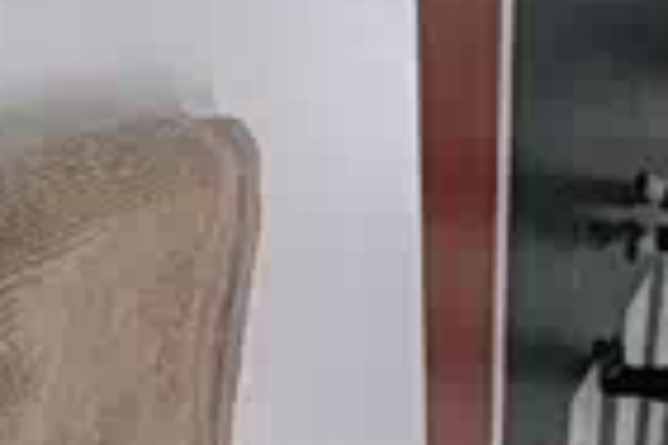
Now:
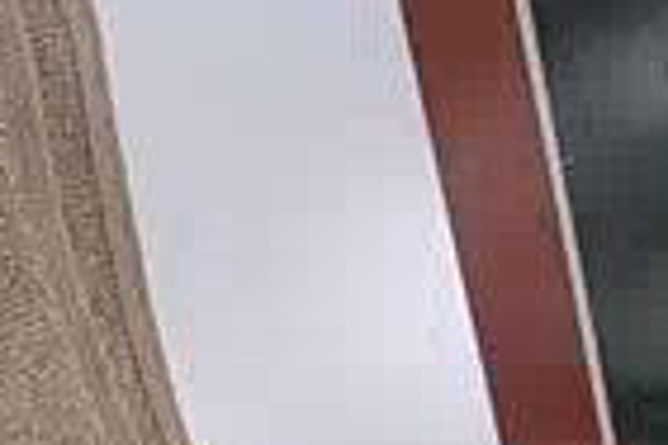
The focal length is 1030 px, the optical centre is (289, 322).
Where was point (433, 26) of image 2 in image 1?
out of view
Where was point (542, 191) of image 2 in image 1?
out of view
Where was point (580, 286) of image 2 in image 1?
[507, 40]
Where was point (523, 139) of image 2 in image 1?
out of view
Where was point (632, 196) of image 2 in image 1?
out of view
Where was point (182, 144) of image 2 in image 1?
out of view
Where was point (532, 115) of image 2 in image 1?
out of view
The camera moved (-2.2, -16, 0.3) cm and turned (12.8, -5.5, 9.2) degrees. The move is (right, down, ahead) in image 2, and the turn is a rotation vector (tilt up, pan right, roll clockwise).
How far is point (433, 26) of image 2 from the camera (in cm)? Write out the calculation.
Match in image 1: out of view, so can't triangulate
Depth by eye ~ 239.9 cm
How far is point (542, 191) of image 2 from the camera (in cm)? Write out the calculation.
Match in image 1: out of view, so can't triangulate
Depth by eye ~ 290.3 cm
